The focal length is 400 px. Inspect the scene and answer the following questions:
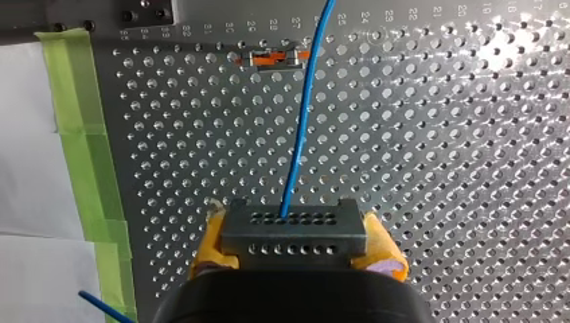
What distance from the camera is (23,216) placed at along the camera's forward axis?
17.57 inches

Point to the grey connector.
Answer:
[292, 226]

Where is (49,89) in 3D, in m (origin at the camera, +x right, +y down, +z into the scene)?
(-0.233, -0.082, 0.399)

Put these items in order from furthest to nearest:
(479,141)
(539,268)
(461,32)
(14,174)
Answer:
(14,174) > (539,268) > (479,141) > (461,32)

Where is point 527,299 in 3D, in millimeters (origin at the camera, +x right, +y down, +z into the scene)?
(244, 128, 411)

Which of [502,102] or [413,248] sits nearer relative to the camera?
[502,102]

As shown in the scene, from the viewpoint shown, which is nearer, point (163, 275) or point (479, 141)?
point (479, 141)

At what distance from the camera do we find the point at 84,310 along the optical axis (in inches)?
18.77

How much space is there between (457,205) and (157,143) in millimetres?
299

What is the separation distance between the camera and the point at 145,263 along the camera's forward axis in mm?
446

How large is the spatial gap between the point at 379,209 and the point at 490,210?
0.338ft

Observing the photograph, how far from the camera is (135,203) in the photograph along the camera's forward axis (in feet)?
1.40

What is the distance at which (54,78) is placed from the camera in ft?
1.30

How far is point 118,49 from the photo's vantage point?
1.247 feet

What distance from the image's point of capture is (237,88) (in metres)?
0.38

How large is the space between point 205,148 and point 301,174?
0.325 ft

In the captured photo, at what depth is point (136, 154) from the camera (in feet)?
1.34

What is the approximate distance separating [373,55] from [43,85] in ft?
1.04
